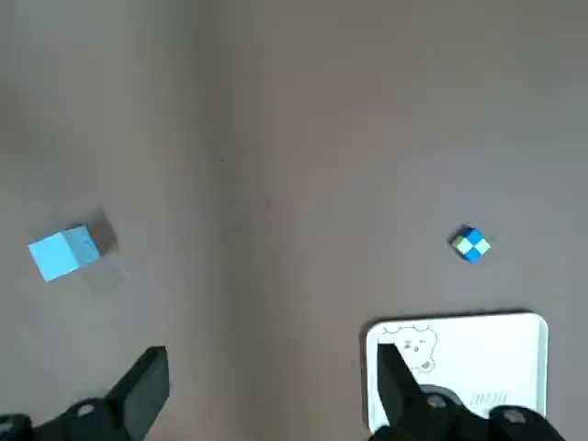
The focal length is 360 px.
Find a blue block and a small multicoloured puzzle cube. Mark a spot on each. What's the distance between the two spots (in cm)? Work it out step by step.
Blue block: pixel (62, 253), depth ~ 52.7 cm
Small multicoloured puzzle cube: pixel (469, 243), depth ~ 56.5 cm
Offset in the image plane ~ 62.5 cm
Depth offset = 56.5 - 52.7 = 3.8 cm
Straight-line distance = sqrt(offset in the image plane**2 + depth offset**2) = sqrt(62.5**2 + 3.8**2) = 62.6 cm
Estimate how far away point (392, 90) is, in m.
0.55
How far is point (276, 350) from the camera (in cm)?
60.9
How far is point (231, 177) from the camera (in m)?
0.57
